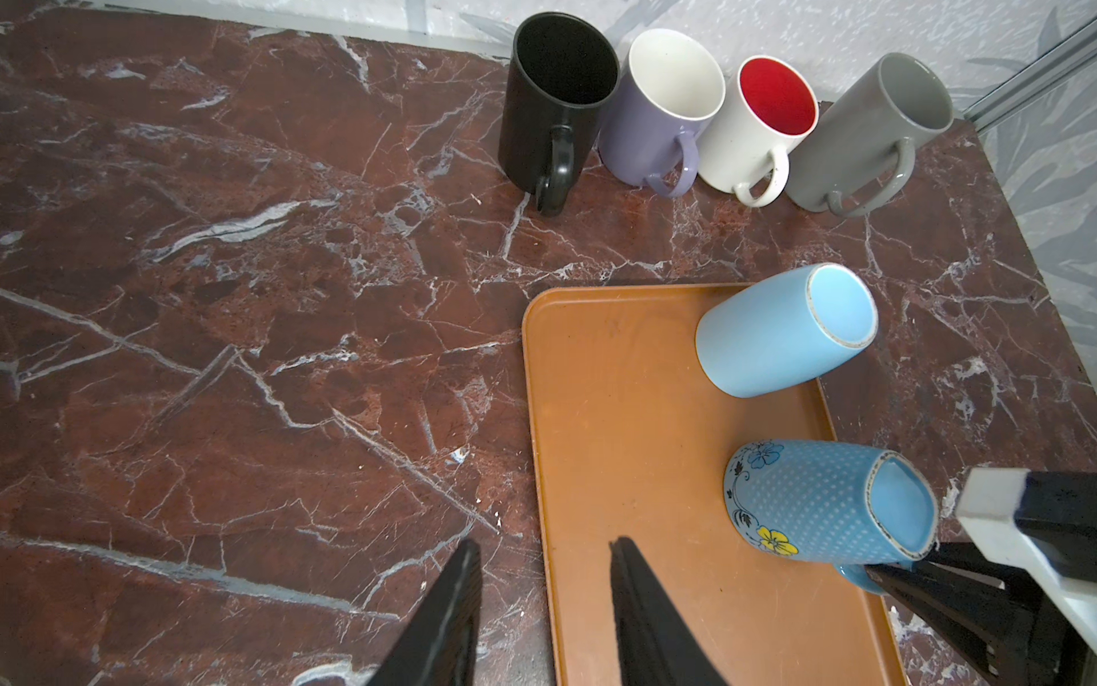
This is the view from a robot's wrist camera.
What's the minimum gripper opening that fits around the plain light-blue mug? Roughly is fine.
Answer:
7 cm
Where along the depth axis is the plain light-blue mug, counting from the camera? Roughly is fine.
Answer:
26 cm
